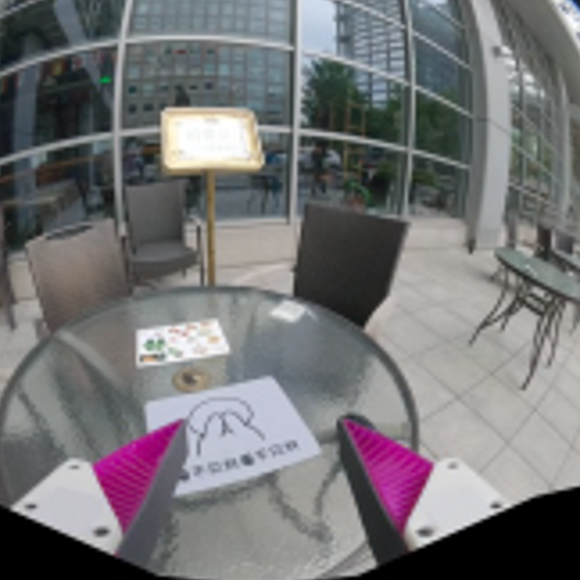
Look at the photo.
<question>Given the round table @ (x=73, y=388) and the small card @ (x=184, y=345), return the one closer to the camera. Answer in a sentence.</question>
<answer>Pretty sure it's the round table.</answer>
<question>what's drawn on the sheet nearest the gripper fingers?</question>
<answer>It has a black line drawing that looks like a pair of hands pressed together in front of a rounded shape, with a row of dark characters below.</answer>
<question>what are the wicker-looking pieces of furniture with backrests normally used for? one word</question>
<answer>Sitting</answer>
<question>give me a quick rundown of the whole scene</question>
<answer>A gripper with magenta-lined fingers is held over a round glass table with a few printed sheets on it. Woven chairs and a gold-framed sign on a post stand around it on a tiled patio. Behind them is a large glass facade reflecting buildings and trees, with another table off to the right.</answer>
